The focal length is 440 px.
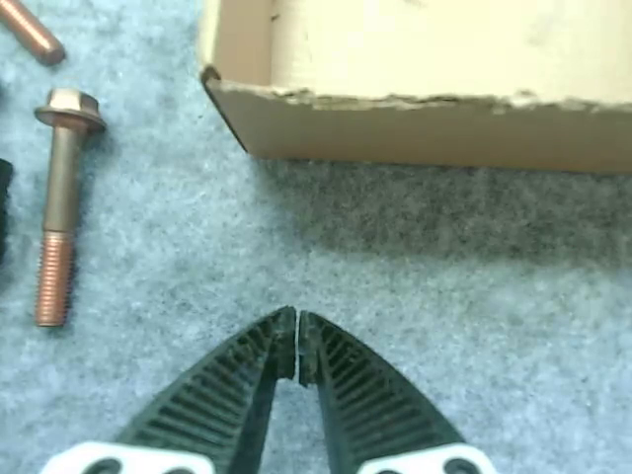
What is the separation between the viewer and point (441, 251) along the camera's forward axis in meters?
0.140

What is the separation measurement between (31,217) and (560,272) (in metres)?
0.170

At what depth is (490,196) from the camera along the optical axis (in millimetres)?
142

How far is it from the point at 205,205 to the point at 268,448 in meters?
0.077

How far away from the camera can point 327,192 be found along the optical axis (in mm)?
144

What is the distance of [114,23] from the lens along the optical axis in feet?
0.514

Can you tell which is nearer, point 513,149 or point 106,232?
point 513,149

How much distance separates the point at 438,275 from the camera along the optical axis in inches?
5.48

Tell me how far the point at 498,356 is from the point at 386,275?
4.1 cm

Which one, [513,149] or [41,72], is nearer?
[513,149]

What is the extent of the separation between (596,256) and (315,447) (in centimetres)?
10.4

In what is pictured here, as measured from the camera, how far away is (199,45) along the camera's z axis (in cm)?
9.8

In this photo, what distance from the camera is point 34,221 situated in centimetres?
14.6

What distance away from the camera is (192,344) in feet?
0.454

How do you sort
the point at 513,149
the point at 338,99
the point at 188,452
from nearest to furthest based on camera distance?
the point at 188,452 → the point at 338,99 → the point at 513,149

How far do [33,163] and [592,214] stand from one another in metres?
0.182

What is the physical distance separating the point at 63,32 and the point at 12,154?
47mm

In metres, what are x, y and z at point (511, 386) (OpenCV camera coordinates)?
(0.055, 0.044, 0.133)

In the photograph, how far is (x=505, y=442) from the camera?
5.15 inches

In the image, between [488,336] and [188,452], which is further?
[488,336]

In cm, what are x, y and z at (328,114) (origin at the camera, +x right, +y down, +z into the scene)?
(0.0, -2.8, 10.2)

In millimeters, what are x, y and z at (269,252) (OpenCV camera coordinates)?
(-19, 5, 142)

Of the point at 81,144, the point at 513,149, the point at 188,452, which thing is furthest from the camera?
the point at 81,144
